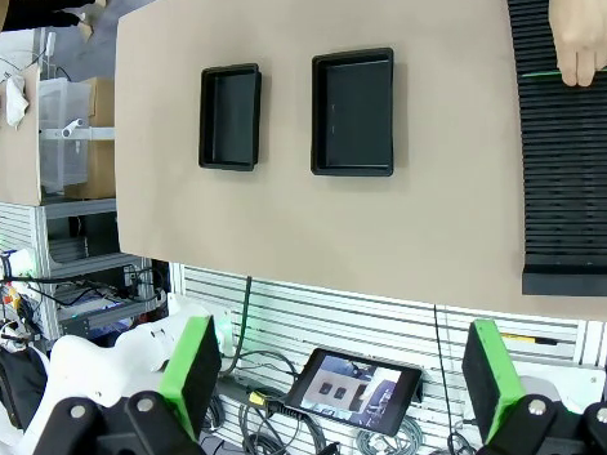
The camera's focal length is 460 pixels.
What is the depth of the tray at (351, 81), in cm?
73.4
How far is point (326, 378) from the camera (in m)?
0.881
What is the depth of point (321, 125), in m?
0.730
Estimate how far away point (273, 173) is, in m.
0.807
